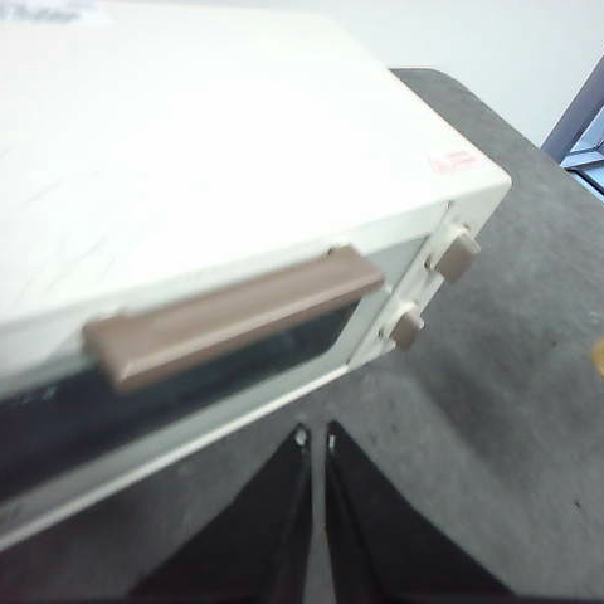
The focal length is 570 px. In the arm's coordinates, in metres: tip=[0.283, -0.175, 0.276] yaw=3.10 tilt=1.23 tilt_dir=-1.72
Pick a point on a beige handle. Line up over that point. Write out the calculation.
Beige handle: pixel (235, 316)
Going straight down, the gripper lands at: (272, 516)
Offset right in the image ≈ -0.018 m
Offset up in the image ≈ 0.081 m
Image right, in the arm's axes = (cos(yaw), sin(yaw)) = (cos(3.10), sin(3.10)) = (-0.999, 0.042)
Image up, in the arm's axes = (-sin(yaw), cos(yaw)) = (-0.042, -0.999)
Move = offset right · image right + offset up · image up = -0.018 · (-0.999, 0.042) + 0.081 · (-0.042, -0.999) = (0.015, -0.082) m
New position = tip + move = (0.283, -0.175) + (0.015, -0.082) = (0.298, -0.257) m
Length of the move = √(0.015² + (-0.082)²) = 0.083 m
Lined up before moving (within 0.02 m)? 0.083 ≥ 0.02, so no
